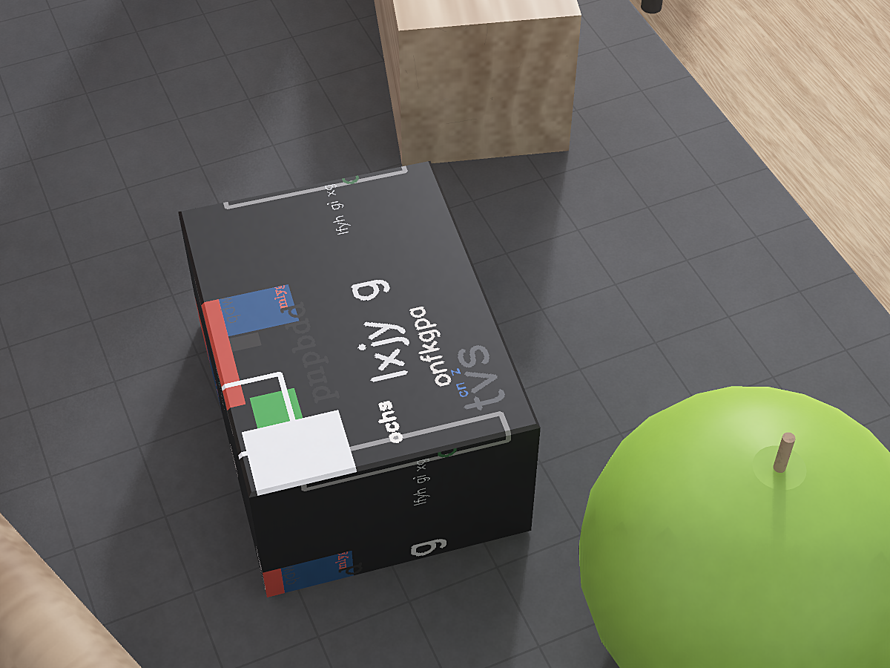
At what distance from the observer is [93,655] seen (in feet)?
1.019

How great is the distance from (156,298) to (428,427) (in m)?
0.116

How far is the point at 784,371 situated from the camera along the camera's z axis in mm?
391

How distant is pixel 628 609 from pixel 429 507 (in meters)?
0.061

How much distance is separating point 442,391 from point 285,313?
4.4 cm

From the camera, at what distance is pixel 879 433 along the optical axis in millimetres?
378

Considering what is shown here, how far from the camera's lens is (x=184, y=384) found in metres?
0.387

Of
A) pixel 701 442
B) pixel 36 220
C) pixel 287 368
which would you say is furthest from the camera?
pixel 36 220

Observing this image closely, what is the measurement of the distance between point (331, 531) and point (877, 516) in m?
0.120

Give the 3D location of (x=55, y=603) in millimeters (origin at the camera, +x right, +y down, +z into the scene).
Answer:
(-85, 59, 319)

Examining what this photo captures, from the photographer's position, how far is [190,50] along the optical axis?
0.474 m

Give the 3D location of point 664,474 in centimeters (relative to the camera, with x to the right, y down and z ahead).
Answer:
(4.4, 2.8, 29.5)

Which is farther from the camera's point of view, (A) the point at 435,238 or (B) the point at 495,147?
(B) the point at 495,147

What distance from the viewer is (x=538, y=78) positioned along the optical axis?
42.1 centimetres

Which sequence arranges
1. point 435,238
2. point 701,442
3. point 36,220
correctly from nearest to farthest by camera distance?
point 701,442
point 435,238
point 36,220

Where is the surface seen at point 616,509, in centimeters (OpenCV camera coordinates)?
(3.5, 3.6, 30.0)

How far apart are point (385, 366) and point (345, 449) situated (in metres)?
0.024

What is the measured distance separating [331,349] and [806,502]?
114 millimetres

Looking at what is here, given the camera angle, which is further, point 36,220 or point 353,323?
point 36,220

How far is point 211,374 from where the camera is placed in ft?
1.278

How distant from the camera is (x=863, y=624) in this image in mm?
283

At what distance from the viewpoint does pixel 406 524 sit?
339 mm
